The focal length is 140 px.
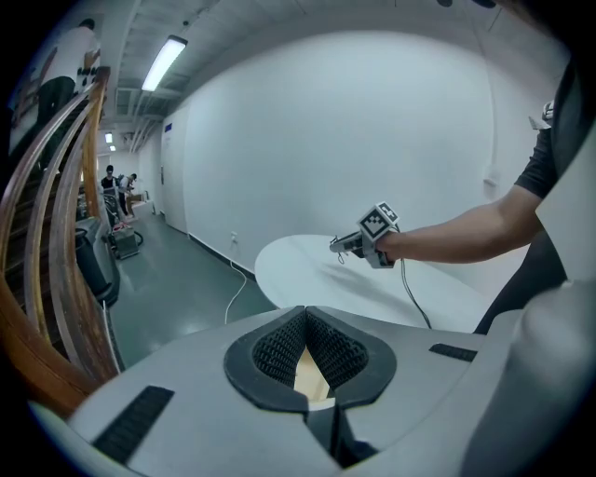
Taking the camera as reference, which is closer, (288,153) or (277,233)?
(288,153)

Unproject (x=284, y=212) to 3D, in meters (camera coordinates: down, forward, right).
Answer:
(-0.179, 1.000, -0.122)

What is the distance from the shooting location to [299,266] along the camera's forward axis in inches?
19.42

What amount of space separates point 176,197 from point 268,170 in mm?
1952

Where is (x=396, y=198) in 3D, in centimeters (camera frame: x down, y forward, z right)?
(-20.8, 65.9, 50.8)

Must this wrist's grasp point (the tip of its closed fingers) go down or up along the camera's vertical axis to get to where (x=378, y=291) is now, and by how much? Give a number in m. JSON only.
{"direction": "down", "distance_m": 0.126}

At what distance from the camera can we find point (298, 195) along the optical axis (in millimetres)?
913

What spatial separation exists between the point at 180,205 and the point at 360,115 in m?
2.517

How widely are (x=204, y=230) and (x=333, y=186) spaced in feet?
5.524

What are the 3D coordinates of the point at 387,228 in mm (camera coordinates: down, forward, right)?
(-21, 297, 200)

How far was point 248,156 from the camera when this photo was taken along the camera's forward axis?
1.001m

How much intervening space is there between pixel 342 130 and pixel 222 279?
163.5cm

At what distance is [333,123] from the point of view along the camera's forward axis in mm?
673

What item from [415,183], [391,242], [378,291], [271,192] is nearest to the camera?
[391,242]

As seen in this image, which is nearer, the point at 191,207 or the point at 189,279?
the point at 189,279

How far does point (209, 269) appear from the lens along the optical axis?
55.99 inches

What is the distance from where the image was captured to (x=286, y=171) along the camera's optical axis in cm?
90.0

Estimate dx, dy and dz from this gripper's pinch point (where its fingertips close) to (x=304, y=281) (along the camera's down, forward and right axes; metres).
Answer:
(0.085, 0.317, 0.003)

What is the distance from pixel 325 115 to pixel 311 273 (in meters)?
0.876

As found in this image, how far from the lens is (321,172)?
0.801 metres

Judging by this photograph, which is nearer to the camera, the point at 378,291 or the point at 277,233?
the point at 378,291

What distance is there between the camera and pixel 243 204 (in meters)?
1.168

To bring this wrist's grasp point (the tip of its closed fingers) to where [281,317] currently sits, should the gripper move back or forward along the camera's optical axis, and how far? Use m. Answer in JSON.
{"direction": "back", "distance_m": 0.026}

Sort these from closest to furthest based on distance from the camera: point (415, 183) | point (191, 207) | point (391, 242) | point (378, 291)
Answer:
point (391, 242) < point (378, 291) < point (415, 183) < point (191, 207)

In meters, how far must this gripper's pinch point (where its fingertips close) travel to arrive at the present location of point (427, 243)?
0.323

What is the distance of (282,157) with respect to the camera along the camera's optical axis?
2.891 ft

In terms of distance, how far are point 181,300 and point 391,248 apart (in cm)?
156.4
